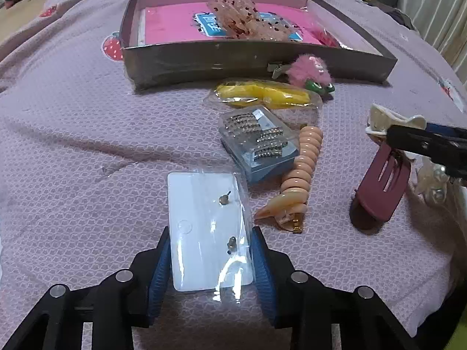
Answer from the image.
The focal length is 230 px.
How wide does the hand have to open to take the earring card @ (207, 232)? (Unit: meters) Around 0.041 meters
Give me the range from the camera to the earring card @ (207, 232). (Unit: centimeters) Around 11.1 centimeters
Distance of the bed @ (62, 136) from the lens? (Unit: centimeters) Around 14.3 centimeters
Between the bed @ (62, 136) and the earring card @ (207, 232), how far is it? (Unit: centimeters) Around 12.7 centimeters
